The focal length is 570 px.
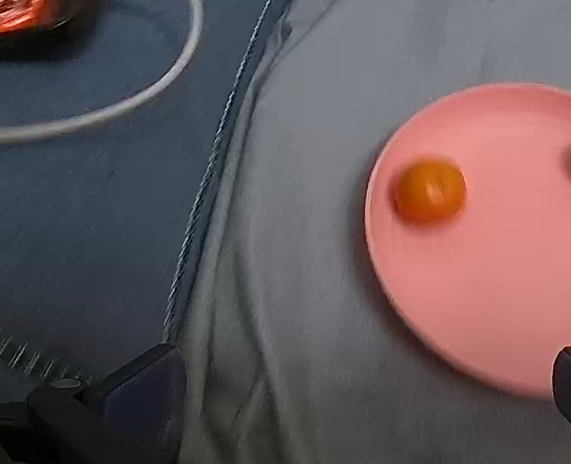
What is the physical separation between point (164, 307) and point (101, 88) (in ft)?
0.339

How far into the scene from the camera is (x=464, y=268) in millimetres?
293

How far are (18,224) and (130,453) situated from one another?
0.135m

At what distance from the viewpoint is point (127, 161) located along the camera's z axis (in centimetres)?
22.7

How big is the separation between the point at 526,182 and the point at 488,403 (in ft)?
0.452

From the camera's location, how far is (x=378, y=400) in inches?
10.39

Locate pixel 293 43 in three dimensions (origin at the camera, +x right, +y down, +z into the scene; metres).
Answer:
(0.003, -0.134, 0.388)

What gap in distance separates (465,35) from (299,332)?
0.261 metres

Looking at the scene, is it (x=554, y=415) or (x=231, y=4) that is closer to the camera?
(x=554, y=415)

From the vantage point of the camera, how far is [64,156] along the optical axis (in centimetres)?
20.2

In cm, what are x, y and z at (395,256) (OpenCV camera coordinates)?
(5.8, 1.3, 29.5)

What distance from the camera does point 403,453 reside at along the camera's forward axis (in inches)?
9.86

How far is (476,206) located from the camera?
1.022ft

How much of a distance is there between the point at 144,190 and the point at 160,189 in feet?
0.048

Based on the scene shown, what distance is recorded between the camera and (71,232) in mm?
202

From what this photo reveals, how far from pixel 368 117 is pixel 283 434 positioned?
200 mm

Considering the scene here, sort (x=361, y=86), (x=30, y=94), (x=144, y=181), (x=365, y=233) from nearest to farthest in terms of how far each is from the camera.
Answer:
(x=30, y=94), (x=144, y=181), (x=365, y=233), (x=361, y=86)

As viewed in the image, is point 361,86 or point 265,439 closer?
point 265,439

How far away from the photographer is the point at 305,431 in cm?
25.2

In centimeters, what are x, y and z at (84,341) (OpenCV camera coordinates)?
(-7.6, 4.1, 20.0)

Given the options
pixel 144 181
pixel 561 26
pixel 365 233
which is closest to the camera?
pixel 144 181

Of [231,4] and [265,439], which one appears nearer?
[265,439]

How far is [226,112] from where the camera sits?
0.330 meters
